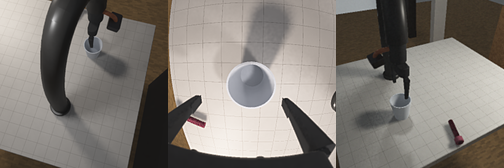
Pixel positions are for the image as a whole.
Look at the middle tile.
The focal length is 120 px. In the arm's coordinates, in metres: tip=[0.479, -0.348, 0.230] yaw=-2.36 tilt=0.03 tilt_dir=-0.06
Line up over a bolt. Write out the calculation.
Bolt: pixel (196, 122)
Going straight down, the gripper lands at: (247, 74)
Offset right in the picture ≈ -0.144 m
Offset up in the picture ≈ -0.140 m
Picture right, in the arm's axes = (cos(yaw), sin(yaw)) = (cos(-2.36), sin(-2.36)) = (-0.710, -0.704)
Picture up, in the arm's axes = (-sin(yaw), cos(yaw)) = (0.704, -0.710)
Move = offset right × picture right + offset up × picture up = -0.144 × (-0.710, -0.704) + (-0.140) × (0.704, -0.710) = (0.004, 0.201) m
Target = tip + move = (0.479, -0.348) + (0.004, 0.201) = (0.483, -0.147) m
Length of the move = √(0.004² + 0.201²) = 0.201 m
Lined up to begin with (within 0.02 m)? 0.201 ≥ 0.02, so no
